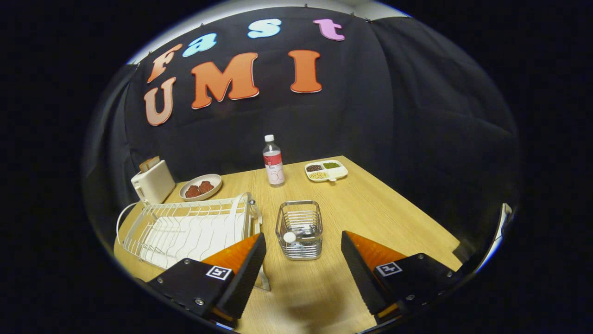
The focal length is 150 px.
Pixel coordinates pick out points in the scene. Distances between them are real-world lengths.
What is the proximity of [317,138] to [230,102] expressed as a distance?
0.459m

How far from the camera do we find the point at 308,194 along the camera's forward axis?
1.492 feet

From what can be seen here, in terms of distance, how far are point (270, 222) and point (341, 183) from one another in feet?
0.912

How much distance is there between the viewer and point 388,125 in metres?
0.716

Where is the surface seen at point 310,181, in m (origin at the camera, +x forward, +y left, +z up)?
(0.531, -0.034, -0.033)

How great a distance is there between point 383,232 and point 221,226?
0.393 m

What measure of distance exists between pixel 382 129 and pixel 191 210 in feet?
3.196

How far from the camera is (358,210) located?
1.182 feet

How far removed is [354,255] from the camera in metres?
0.102

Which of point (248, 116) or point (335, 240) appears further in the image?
point (248, 116)

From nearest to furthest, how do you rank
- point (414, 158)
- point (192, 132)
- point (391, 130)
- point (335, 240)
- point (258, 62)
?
point (335, 240)
point (258, 62)
point (192, 132)
point (414, 158)
point (391, 130)

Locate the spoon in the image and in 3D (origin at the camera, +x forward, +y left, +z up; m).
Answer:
[290, 238], at (0.227, 0.017, -0.122)

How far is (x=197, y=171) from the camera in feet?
2.190

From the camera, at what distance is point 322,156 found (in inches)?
29.94

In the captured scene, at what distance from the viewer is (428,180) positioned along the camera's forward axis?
1.945ft

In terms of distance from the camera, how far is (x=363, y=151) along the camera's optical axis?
2.555 feet

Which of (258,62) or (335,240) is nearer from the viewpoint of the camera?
(335,240)

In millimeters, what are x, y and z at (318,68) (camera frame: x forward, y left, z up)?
(557, -84, 570)
